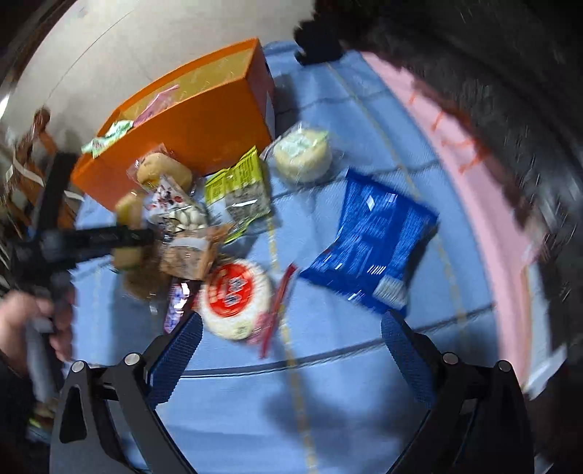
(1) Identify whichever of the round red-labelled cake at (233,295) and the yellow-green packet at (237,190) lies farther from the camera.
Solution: Looks like the yellow-green packet.
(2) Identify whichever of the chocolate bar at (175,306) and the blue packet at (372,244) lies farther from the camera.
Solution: Looks like the chocolate bar.
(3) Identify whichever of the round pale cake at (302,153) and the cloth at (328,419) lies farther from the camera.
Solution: Looks like the round pale cake.
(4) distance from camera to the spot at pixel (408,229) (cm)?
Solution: About 17.2 centimetres.
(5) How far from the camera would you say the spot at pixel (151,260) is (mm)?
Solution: Roughly 209 millimetres.
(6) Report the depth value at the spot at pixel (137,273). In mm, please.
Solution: Close to 211 millimetres.
